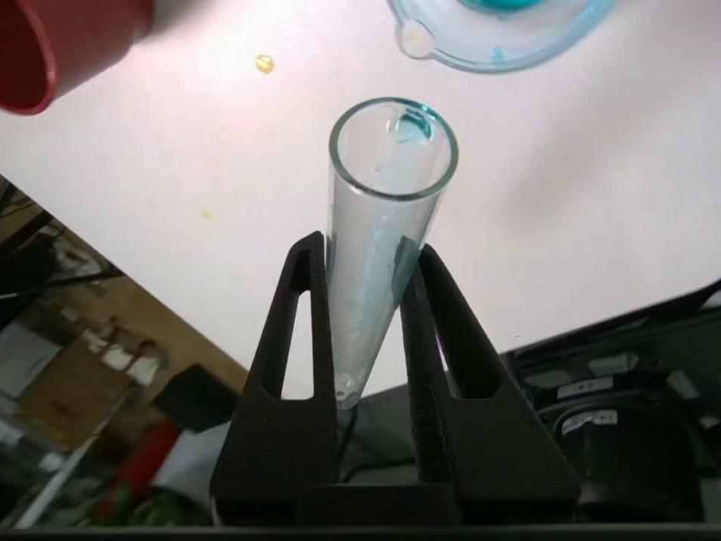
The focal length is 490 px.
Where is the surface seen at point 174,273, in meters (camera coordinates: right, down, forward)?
(-0.175, 0.003, 0.441)

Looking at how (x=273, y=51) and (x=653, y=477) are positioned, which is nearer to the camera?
(x=273, y=51)

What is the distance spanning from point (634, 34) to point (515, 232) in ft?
0.39

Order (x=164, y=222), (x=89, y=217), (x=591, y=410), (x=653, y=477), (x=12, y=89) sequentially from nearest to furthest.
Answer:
(x=12, y=89) < (x=653, y=477) < (x=591, y=410) < (x=164, y=222) < (x=89, y=217)

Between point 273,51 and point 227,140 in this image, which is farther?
point 227,140

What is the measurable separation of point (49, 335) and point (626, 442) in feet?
9.07

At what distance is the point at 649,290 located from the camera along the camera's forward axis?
0.980 feet

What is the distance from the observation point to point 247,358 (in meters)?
0.50

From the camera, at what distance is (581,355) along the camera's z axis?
1.153 ft

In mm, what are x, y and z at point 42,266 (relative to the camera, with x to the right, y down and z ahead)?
(-1398, -18, 2010)

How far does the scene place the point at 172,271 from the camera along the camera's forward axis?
0.44 meters

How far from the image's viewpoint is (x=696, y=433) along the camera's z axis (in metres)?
0.34

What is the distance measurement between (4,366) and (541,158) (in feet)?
8.75

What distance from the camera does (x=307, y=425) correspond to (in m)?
0.08

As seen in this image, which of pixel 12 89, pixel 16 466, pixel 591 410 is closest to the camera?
pixel 12 89

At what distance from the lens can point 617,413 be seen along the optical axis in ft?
1.11

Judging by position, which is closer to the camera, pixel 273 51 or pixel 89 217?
pixel 273 51

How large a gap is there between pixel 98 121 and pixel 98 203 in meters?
0.09

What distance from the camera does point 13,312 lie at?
2208mm

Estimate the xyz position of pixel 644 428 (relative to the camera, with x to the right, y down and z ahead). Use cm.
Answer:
(18.2, 10.2, 32.6)

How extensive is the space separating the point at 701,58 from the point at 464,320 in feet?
0.64

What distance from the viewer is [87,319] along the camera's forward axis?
7.622 ft

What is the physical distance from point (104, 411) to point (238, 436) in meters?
2.48
